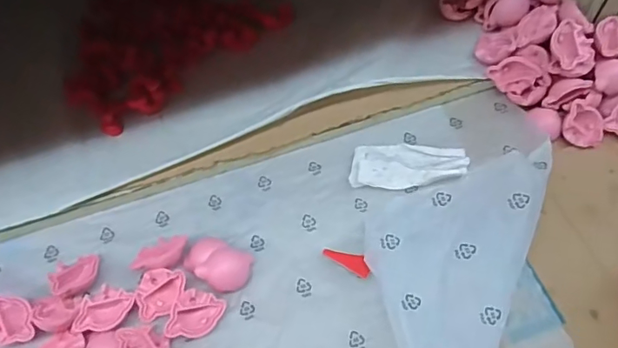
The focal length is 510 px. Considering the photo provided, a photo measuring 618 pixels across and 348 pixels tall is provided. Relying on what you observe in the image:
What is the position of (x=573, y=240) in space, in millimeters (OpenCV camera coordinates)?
(179, 45, 346)

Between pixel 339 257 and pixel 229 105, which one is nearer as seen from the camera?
pixel 339 257

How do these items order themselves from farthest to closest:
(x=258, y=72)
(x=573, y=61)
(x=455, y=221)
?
(x=258, y=72)
(x=573, y=61)
(x=455, y=221)

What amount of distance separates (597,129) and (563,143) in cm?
2.6

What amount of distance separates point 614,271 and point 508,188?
0.096 m

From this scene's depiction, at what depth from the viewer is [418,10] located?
0.429m

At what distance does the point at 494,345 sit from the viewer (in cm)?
28.4

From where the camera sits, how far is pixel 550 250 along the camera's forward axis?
1.127 ft

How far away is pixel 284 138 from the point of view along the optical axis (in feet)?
1.243

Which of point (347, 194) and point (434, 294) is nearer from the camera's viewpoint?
point (434, 294)

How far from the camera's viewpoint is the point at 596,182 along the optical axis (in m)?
0.366

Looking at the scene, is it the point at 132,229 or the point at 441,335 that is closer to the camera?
the point at 441,335

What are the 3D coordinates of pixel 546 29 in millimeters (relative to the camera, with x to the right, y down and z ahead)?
(177, -108, 380)

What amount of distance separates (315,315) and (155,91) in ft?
0.676

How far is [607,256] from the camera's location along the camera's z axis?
33.8 centimetres

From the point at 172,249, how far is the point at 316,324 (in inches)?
4.10

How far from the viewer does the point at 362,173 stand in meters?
0.362

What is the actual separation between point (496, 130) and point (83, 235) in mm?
311

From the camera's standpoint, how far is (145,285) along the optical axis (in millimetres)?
320

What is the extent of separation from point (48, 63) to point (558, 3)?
417 mm

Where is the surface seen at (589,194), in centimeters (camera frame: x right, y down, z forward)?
(20.0, 1.5, 36.2)

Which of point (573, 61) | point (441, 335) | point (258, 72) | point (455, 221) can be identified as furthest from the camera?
point (258, 72)

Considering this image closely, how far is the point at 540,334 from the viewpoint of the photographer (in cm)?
31.3
